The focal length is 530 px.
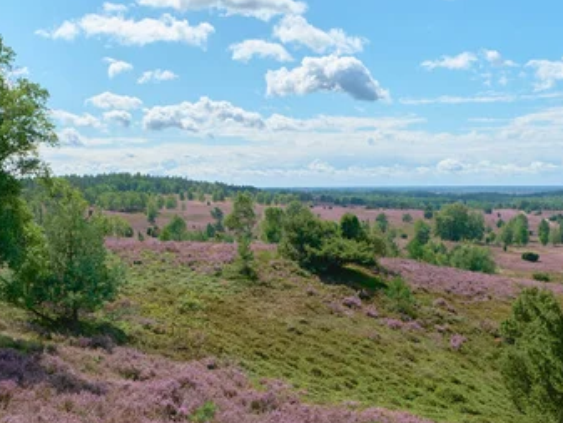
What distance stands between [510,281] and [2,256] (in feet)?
190

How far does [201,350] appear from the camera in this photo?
25.3 m

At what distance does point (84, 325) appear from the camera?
24666 millimetres

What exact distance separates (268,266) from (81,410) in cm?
3697

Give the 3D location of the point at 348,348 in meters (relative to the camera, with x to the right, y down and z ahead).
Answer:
(3.91, 8.28, 32.41)

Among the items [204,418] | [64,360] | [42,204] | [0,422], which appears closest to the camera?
[0,422]

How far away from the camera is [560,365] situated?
12650 mm

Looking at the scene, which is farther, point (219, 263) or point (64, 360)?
point (219, 263)

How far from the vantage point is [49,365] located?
51.7ft

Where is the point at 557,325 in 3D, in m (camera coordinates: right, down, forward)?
(6.25, 2.62, 12.90)

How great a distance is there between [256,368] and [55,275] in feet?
34.2

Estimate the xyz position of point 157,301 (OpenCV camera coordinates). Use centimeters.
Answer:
(-803, 586, 3332)

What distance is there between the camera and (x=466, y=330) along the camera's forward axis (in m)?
43.5

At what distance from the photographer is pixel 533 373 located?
519 inches

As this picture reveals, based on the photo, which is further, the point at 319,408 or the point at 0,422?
the point at 319,408

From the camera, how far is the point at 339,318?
39312 mm

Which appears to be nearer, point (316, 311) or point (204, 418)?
point (204, 418)

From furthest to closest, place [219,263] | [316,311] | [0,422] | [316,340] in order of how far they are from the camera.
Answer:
1. [219,263]
2. [316,311]
3. [316,340]
4. [0,422]

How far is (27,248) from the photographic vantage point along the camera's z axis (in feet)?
66.0

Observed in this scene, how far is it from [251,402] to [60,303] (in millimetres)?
11277

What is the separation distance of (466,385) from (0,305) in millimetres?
25320

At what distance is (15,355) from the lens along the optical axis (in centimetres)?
1578

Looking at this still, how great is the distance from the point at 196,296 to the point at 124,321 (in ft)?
30.0
